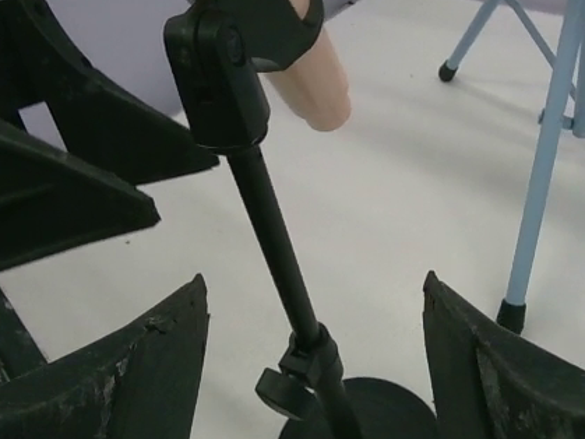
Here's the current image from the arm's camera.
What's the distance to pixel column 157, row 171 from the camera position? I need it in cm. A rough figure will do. 28
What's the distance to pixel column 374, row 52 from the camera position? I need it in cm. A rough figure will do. 73
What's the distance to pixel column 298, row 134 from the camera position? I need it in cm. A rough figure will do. 64
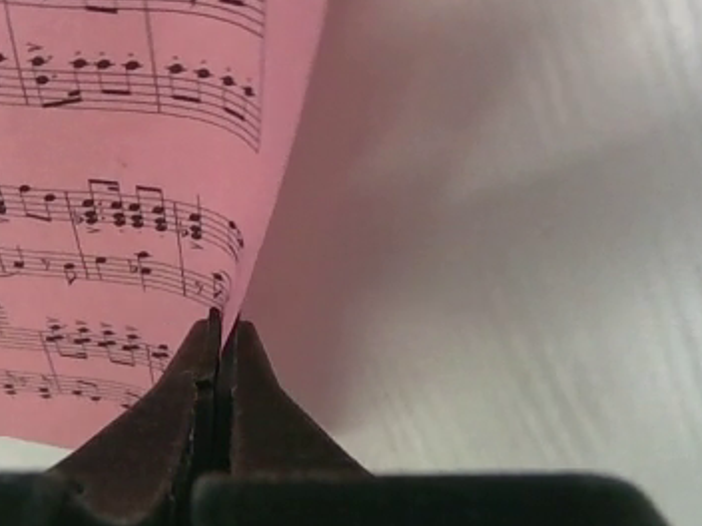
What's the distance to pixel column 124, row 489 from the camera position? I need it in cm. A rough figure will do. 7
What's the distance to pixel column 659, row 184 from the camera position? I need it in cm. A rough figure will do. 16
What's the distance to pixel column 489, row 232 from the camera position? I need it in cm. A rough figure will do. 18
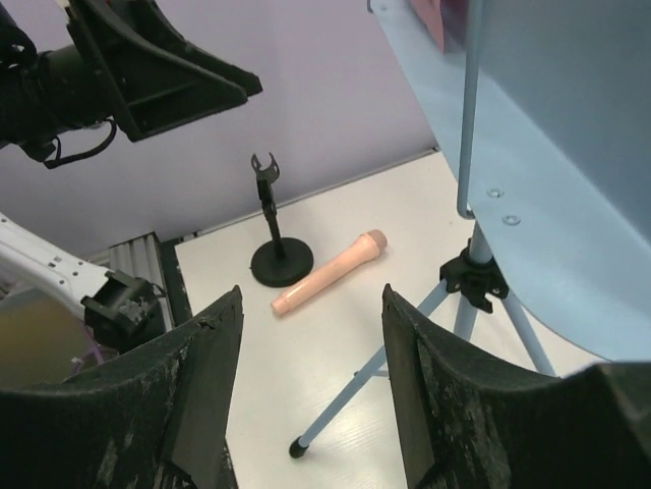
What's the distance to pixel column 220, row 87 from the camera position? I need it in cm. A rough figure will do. 28
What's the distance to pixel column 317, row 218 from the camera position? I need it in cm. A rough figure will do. 82
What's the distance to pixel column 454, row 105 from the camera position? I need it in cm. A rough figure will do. 18
